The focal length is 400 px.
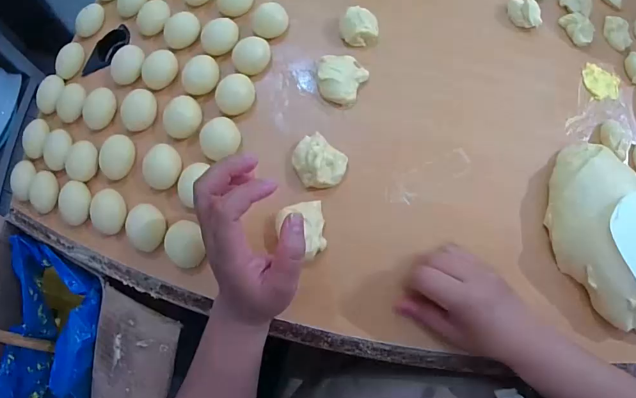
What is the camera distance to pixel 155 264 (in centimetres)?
36.8

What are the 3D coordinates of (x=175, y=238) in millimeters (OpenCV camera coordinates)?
(-135, 37, 350)

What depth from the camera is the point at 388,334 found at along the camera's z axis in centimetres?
33.5

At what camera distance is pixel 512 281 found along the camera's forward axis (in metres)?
0.34

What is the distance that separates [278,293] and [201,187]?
3.52 inches

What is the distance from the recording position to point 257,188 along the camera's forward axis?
24.6cm

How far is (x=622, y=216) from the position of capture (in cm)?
27.3

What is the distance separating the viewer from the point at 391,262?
1.130 ft

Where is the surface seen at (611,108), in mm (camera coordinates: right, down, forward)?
(341, -107, 362)

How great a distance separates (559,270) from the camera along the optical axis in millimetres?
331

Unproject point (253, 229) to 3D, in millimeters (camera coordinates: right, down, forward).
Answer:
(-61, 28, 364)

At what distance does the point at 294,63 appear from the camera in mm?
396

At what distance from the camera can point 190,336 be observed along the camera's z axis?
348mm
